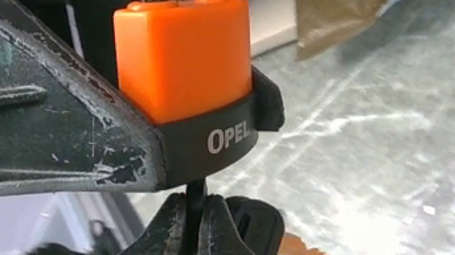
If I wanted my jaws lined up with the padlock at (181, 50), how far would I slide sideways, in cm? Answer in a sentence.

Centering the tool tip on the padlock at (181, 50) calls for a sideways translation of 0.3 cm left.

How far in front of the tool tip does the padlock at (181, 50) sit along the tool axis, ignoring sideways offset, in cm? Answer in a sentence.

The forward distance from the fingertips along the tool axis to the padlock at (181, 50) is 1.0 cm.

